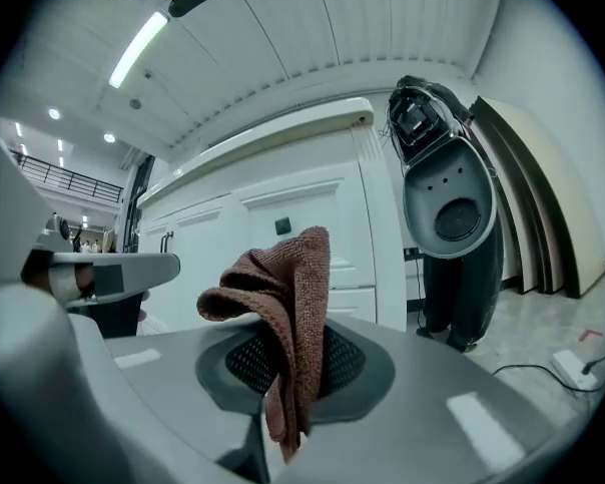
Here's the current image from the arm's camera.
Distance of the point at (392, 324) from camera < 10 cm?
no
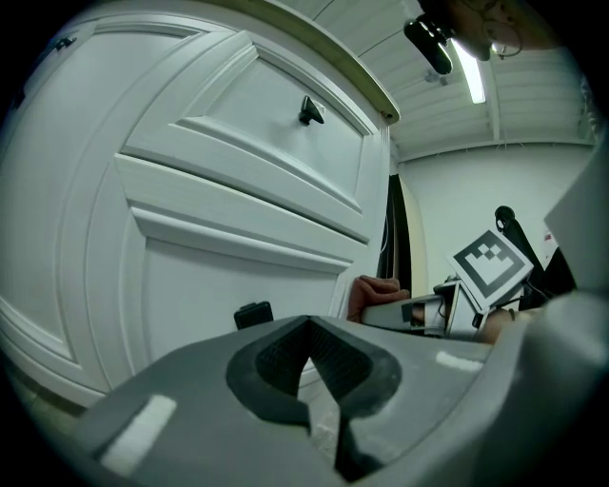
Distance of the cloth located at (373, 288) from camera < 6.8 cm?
no
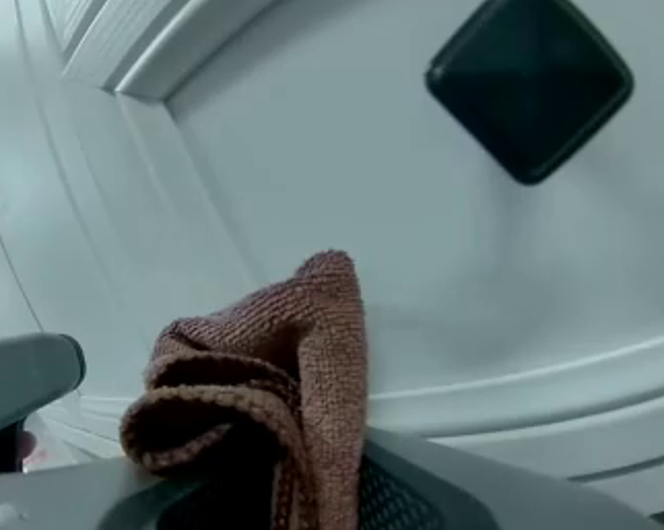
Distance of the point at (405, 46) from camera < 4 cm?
no
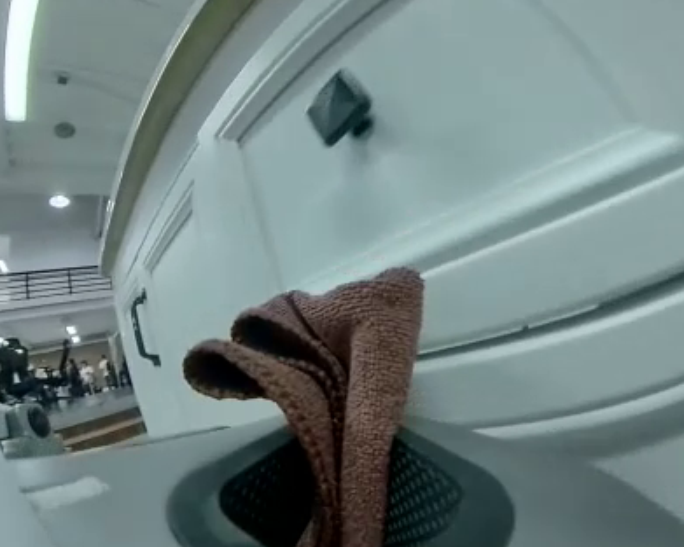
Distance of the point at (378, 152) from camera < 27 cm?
yes
